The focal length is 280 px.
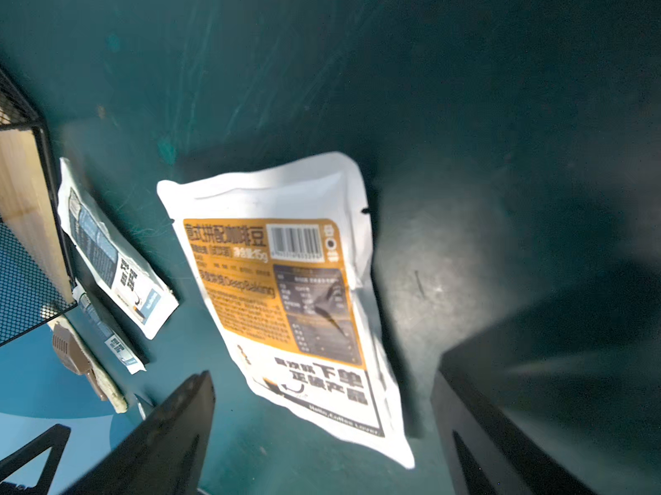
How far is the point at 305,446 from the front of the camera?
0.616ft

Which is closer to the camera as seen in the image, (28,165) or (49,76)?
(49,76)

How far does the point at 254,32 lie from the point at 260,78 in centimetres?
1.2

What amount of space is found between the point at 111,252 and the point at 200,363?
0.336 ft

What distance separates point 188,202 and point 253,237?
0.131 ft

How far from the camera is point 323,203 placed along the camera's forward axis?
0.292ft

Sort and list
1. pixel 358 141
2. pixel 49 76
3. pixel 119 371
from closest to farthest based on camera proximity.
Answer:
pixel 358 141
pixel 49 76
pixel 119 371

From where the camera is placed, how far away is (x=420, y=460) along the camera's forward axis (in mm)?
133

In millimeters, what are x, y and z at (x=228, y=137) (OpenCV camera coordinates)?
(-40, -41, 107)

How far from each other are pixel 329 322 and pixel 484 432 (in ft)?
0.178

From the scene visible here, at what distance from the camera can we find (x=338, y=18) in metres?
0.071

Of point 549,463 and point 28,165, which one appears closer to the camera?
point 549,463

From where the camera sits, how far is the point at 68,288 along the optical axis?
1.127ft

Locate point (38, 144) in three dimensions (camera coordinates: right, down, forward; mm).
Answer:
(-212, -70, 190)

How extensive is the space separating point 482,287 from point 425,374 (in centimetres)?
4.3

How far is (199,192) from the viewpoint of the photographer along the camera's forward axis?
11.8cm

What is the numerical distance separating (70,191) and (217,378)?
16.6 cm

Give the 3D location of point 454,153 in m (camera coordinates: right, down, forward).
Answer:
(0.031, -0.023, 0.073)

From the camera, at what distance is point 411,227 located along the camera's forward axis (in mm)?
87

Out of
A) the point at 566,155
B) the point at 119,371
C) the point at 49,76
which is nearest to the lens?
the point at 566,155

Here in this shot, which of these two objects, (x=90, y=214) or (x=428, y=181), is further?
(x=90, y=214)

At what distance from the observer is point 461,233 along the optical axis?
8.0 centimetres

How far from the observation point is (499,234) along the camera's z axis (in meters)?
0.076
